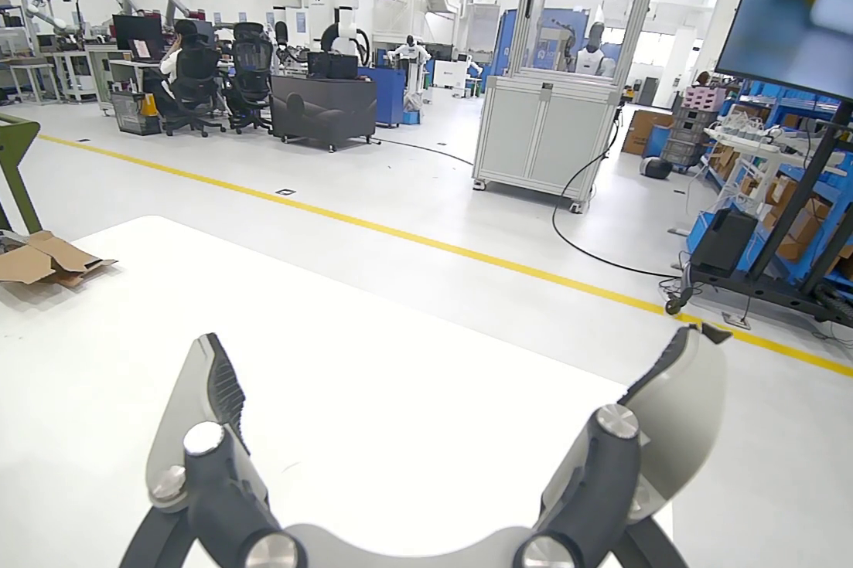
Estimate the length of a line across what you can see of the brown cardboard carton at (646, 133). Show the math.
Physical span ≈ 58.9 cm
Edge pixels: (640, 154), (654, 111)
Span in the image = √((654 - 640)² + (154 - 111)²) = 45 px
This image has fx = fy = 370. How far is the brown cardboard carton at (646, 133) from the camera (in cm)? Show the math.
Distance = focal length · physical span / span in the image = 370 · 58.9 / 45 = 484.3 cm
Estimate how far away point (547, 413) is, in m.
0.437
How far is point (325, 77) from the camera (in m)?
3.281
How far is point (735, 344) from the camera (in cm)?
164.5
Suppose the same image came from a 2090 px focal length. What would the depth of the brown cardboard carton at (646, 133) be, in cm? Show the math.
Distance = focal length · physical span / span in the image = 2090 · 58.9 / 45 = 2735.6 cm
